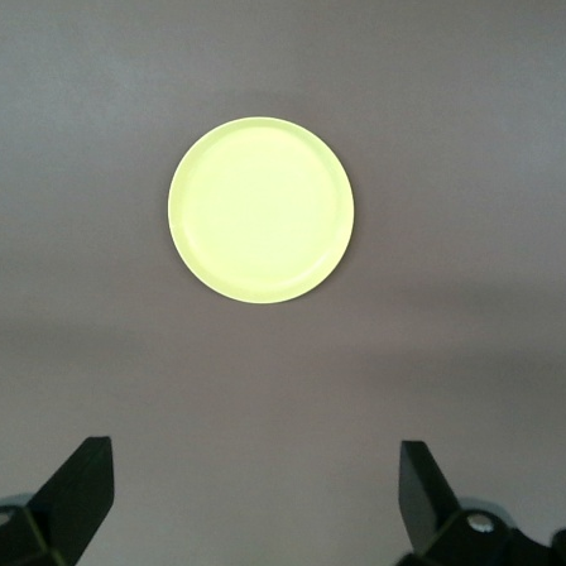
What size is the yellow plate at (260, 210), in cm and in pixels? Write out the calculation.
Physical size ≈ 18.7 cm
Opposite edges: (168, 210), (353, 210)
Apparent size = 353 - 168 = 185 px
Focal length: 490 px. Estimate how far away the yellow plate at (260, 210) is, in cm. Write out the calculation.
Distance from the camera = focal length * physical size / apparent size = 490 * 18.7 / 185 = 49.5 cm
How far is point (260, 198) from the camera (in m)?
0.500
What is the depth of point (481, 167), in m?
0.492
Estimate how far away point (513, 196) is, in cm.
49.6
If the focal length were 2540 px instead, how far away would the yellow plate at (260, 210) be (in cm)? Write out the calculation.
Distance from the camera = focal length * physical size / apparent size = 2540 * 18.7 / 185 = 256.7 cm
